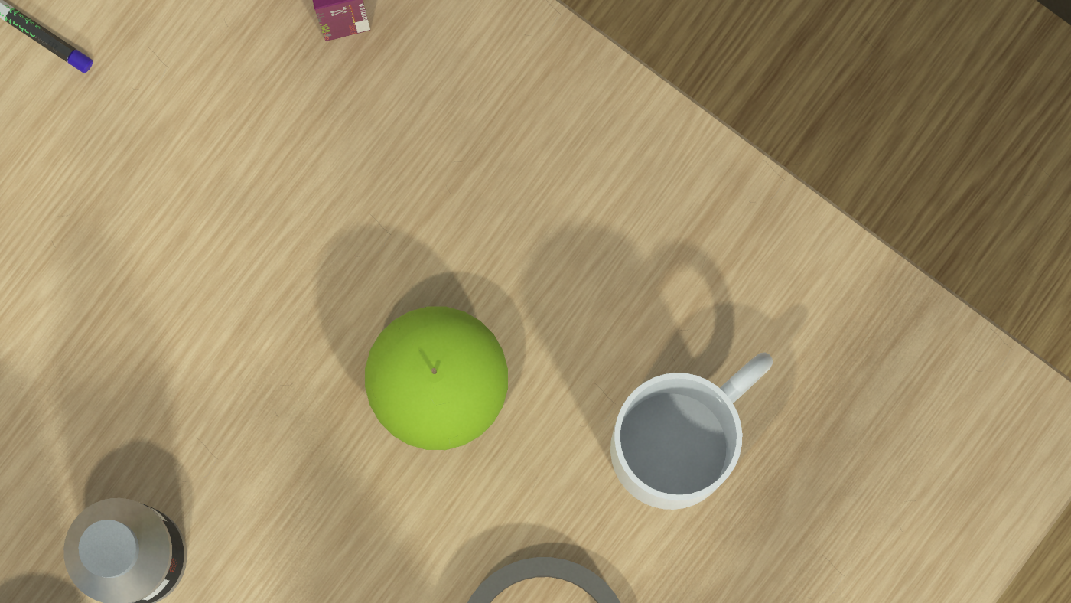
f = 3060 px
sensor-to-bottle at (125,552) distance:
5.2 feet.
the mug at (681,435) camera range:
5.6 feet.
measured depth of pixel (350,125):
5.7 feet.
